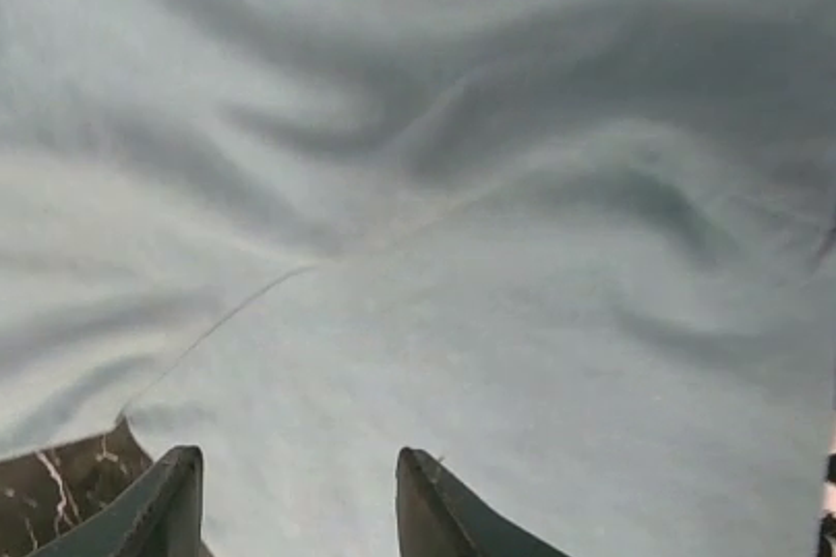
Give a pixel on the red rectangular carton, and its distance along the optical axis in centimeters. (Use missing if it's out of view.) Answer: missing
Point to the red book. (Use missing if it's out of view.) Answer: missing
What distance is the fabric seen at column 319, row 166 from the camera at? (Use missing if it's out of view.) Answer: 22.5 centimeters
